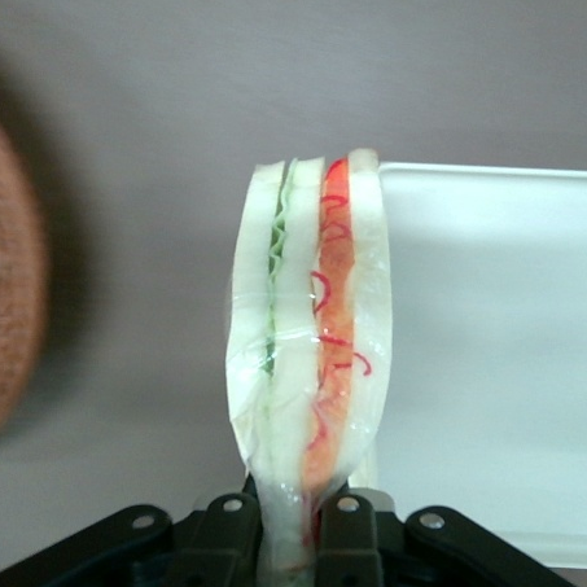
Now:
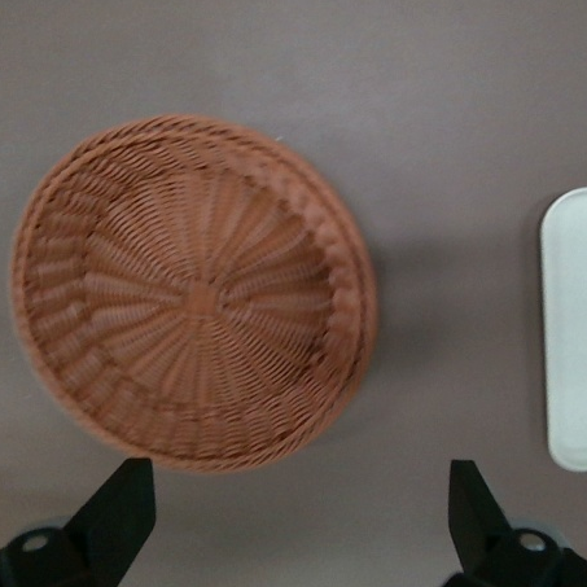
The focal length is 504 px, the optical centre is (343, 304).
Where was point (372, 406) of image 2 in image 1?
[90, 424]
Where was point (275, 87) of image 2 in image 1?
out of view
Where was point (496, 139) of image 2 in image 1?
[283, 69]
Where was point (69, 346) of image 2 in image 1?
out of view
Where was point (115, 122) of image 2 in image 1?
out of view
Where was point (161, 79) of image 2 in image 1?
out of view
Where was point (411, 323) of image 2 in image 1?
[147, 319]
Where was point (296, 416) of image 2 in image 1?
out of view
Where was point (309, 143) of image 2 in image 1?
[1, 23]
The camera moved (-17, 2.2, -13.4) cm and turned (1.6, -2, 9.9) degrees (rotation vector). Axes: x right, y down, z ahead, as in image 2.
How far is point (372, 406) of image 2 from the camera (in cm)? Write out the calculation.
Same point in image 1: (90, 424)
Lens distortion: small
Corrected for the turn = (90, 424) rotated by (-1.6, 2, -9.9) degrees = (135, 477)
Shift in x = 135 - 372 = -237 px
Pixels from centre = 135 - 343 = -208 px
Depth = (focal length · move right - pixels from centre · move ahead) / shift = (504 · (-17) - (-208) · (-13.4)) / (-237) = (-8568 - 2787.2) / (-237) = -11355.2 / (-237) = 47.9 cm
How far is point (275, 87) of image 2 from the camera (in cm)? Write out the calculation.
Same point in image 1: out of view, so can't triangulate
Depth by eye ≈ 40.6 cm
